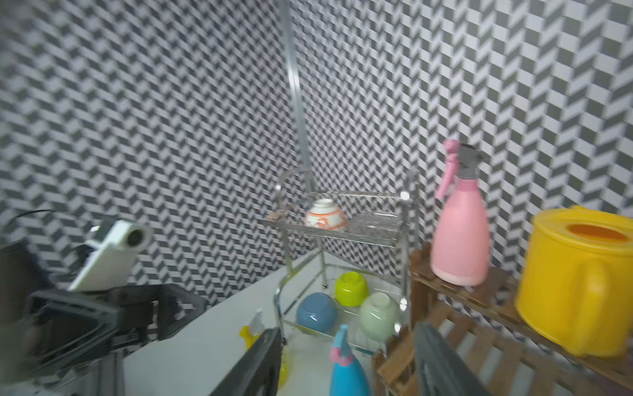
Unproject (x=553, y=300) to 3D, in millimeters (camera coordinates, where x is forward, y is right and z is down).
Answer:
(224, 232, 91)

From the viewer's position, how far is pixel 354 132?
0.693 m

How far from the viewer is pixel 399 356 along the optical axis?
1.231ft

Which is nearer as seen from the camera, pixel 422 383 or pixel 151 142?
pixel 422 383

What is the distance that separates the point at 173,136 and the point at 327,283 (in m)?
0.655

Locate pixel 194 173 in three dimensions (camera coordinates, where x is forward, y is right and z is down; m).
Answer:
(0.702, -0.415, -0.090)

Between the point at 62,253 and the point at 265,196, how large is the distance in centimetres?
55.1

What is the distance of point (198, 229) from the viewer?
0.737m

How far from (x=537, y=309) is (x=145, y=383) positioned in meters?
0.784

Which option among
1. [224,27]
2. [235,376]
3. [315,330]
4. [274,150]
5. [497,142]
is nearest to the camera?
[235,376]

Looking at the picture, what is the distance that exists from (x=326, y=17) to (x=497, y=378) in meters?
0.829

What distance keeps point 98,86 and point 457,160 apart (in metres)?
0.783

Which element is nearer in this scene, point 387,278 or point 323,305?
point 323,305

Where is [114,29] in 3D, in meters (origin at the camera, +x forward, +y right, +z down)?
(0.529, -0.503, -0.387)

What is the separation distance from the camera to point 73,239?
547 millimetres

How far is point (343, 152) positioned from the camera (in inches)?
29.50

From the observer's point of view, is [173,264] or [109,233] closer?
[109,233]

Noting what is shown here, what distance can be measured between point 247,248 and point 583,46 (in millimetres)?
966

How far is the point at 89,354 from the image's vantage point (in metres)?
0.210

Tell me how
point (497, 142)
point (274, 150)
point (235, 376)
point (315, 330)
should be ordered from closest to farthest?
point (235, 376) < point (497, 142) < point (315, 330) < point (274, 150)

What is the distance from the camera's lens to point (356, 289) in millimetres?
649

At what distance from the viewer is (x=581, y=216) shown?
9.20 inches

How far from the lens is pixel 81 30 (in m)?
0.497
